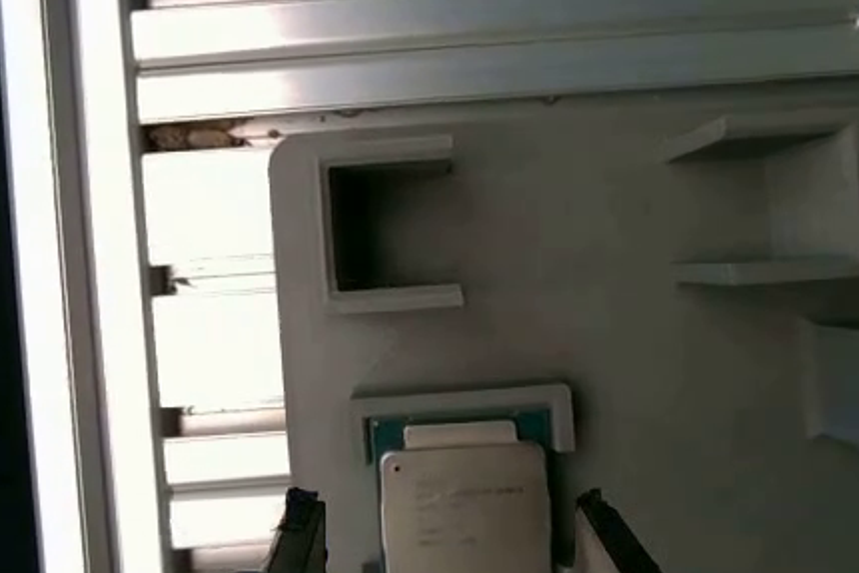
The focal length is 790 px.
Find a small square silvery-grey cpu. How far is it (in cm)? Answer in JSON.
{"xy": [464, 508], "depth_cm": 20.0}
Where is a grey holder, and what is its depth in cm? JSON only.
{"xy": [794, 168], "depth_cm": 20.0}
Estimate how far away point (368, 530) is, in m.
0.213
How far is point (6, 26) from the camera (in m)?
0.219
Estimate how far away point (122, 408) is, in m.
0.222
